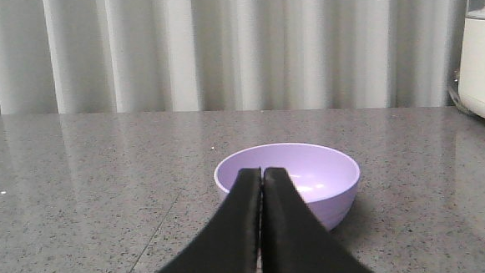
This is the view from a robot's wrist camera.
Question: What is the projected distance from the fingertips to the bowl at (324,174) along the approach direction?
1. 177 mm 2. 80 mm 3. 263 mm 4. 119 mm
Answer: 3.

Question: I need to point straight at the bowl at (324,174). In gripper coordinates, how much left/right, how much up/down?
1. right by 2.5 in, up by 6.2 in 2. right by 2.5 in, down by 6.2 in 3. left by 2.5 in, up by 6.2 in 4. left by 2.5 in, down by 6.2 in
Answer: 2.

